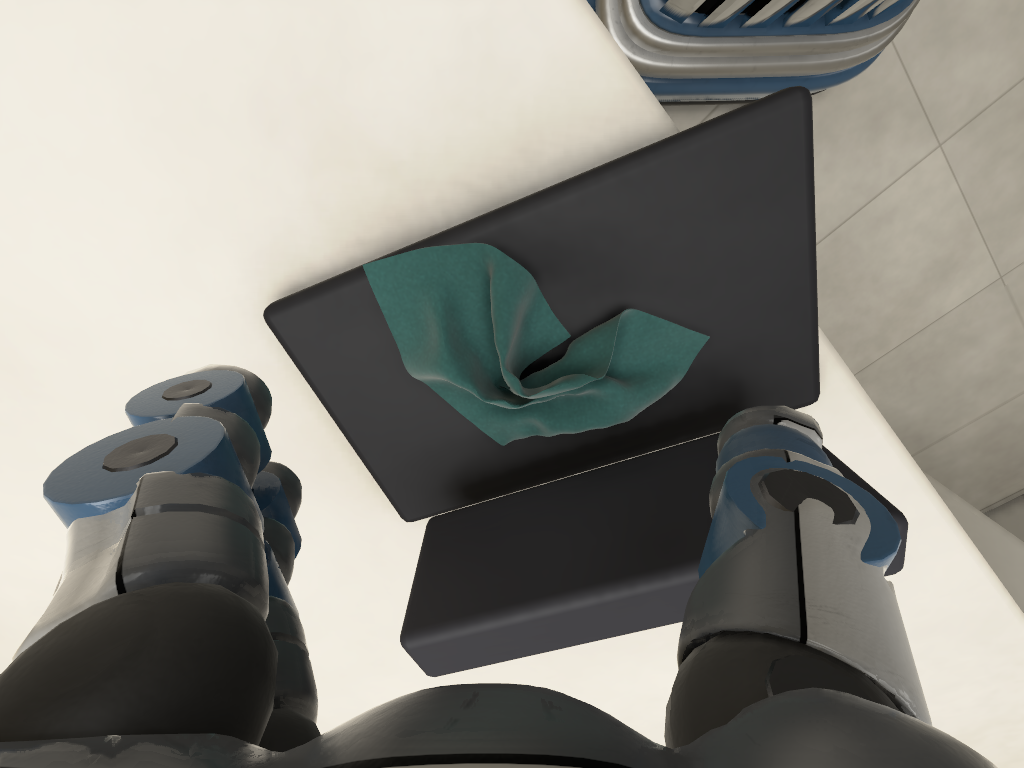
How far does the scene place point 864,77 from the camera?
79.2cm

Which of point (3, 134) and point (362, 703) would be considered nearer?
point (3, 134)

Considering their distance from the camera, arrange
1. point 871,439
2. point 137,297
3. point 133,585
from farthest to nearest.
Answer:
point 871,439, point 137,297, point 133,585

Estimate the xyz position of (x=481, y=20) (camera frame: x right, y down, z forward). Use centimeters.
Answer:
(-1.4, -16.6, 18.2)

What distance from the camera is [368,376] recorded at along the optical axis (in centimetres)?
24.1

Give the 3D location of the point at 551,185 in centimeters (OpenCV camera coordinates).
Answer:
(2.1, -10.6, 21.4)

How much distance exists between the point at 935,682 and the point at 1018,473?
1.393 metres

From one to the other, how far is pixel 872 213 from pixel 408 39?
1.152 meters

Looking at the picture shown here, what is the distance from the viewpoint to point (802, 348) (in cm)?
23.4

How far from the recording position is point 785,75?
2.168 feet

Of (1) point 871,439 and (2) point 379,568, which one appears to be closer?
(1) point 871,439

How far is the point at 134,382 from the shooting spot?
0.872ft

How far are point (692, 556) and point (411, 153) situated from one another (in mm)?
233

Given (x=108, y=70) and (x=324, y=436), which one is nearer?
(x=108, y=70)

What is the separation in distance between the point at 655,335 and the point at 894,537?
0.173 m

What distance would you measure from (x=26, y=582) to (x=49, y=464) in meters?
0.160

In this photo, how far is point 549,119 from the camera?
200 mm

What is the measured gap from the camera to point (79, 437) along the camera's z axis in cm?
28.6

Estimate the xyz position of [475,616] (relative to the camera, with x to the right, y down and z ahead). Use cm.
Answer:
(-1.6, 10.5, 18.0)

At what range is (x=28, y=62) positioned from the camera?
188mm

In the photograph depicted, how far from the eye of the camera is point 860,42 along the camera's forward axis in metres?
0.597

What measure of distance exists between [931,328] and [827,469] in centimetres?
141.1

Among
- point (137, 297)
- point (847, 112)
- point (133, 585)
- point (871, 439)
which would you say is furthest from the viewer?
point (847, 112)
